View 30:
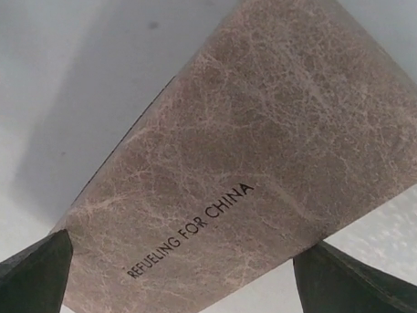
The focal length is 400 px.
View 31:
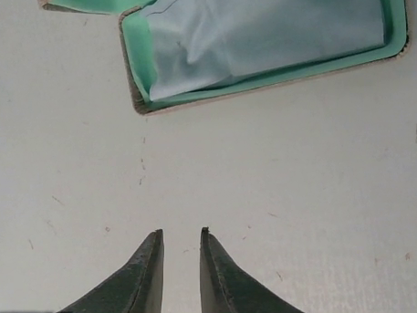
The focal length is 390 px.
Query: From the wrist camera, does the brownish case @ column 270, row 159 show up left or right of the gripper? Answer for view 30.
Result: right
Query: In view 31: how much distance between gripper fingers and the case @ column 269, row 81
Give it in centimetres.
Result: 12.0
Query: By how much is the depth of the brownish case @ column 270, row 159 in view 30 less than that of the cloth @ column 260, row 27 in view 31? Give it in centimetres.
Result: 10.8
